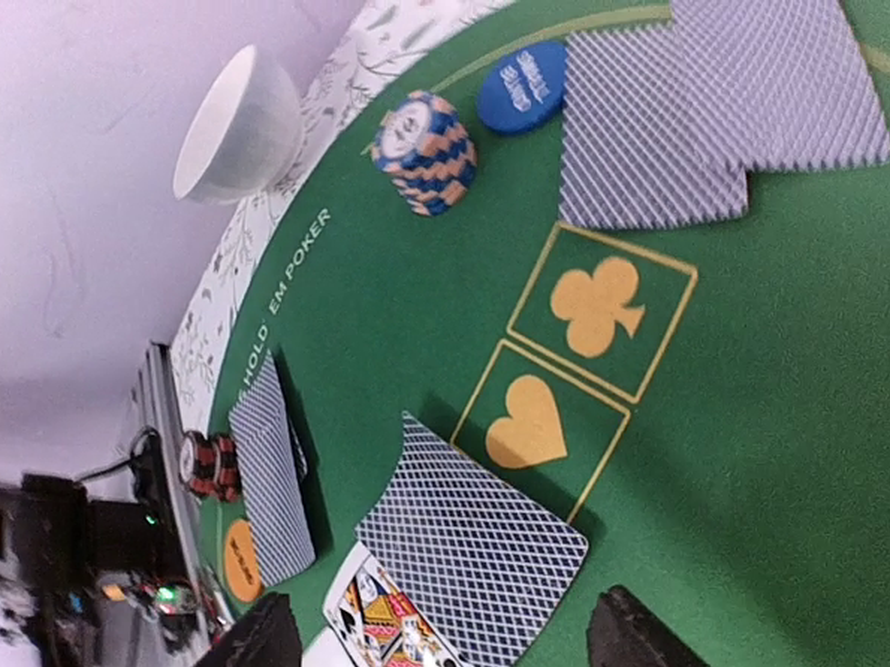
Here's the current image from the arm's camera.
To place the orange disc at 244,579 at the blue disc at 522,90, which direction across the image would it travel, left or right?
right
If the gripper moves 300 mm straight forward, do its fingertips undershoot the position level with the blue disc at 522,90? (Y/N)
N
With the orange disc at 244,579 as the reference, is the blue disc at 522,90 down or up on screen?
up
